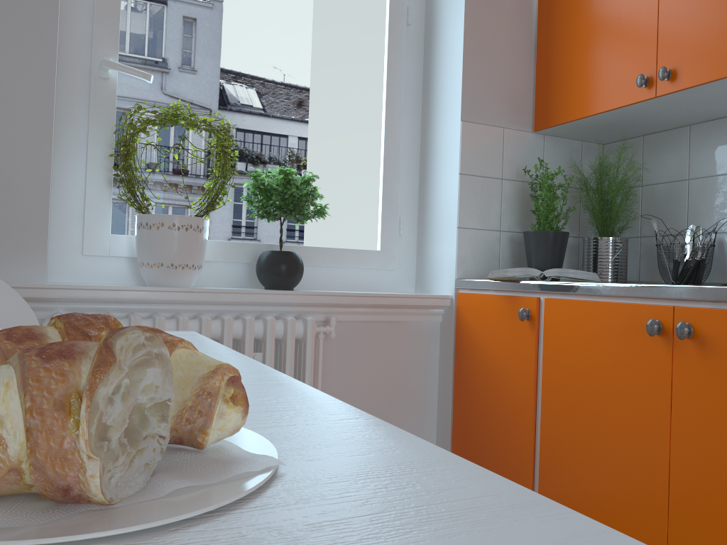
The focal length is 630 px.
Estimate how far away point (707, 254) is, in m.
1.977
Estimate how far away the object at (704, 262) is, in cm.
195.4
